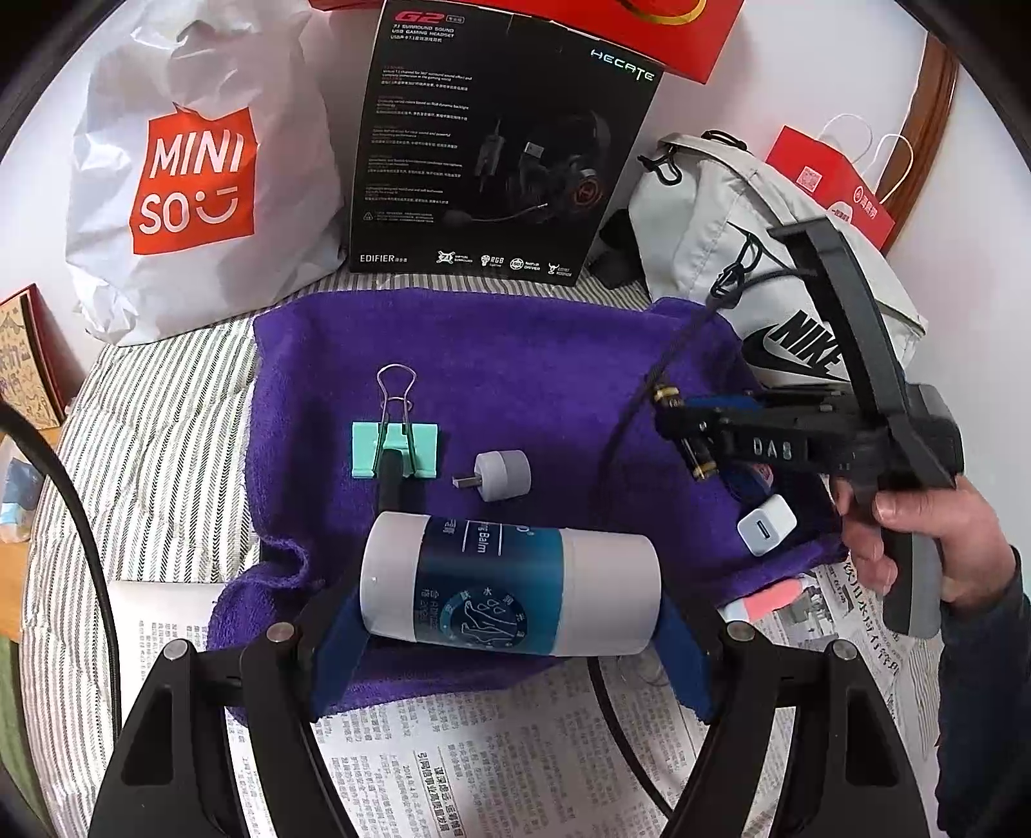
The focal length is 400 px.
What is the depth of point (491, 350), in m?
0.253
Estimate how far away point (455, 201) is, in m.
0.261
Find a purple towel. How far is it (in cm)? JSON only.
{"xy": [516, 361], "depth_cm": 25.7}
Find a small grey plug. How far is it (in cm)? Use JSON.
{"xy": [500, 476], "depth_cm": 17.9}
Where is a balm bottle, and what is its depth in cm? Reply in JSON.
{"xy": [510, 584], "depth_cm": 8.9}
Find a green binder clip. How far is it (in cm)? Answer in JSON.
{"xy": [396, 441], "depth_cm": 18.1}
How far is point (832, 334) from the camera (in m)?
0.273
